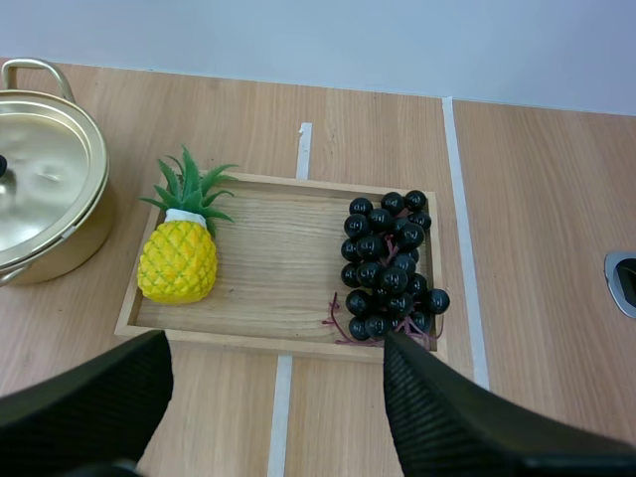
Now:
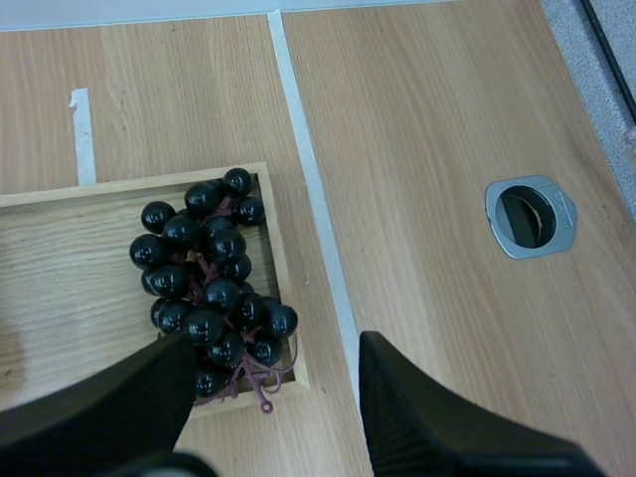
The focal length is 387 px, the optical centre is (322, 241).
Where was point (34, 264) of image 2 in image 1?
[260, 225]
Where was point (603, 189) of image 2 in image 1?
out of view
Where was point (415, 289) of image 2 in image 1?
[536, 317]
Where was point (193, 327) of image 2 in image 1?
[387, 276]
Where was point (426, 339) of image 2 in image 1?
[542, 359]
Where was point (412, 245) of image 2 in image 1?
[537, 283]
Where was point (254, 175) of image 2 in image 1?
[426, 199]
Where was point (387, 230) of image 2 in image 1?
[516, 265]
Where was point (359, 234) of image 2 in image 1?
[493, 263]
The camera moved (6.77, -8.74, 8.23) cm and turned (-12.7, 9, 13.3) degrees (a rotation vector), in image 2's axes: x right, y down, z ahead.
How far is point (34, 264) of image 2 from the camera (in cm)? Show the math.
Match in image 1: (260, 225)
Lens distortion: small
Without the rotation = (260, 225) rotated by (12.7, -9, -13.3) degrees = (180, 158)
Parallax in x = 180 − 34 = 146 px
Pixels from centre = 180 − 322 = -142 px
Depth = (focal length × move right − pixels from centre × move ahead) ÷ parallax = (387 × 6.77 − (-142) × 8.23) ÷ 146 = (2619.99 − (-1168.66)) ÷ 146 = 3788.65 ÷ 146 = 25.9 cm
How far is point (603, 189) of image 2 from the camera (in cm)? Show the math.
Match in image 1: out of view, so can't triangulate
Estimated depth ≈ 33.6 cm
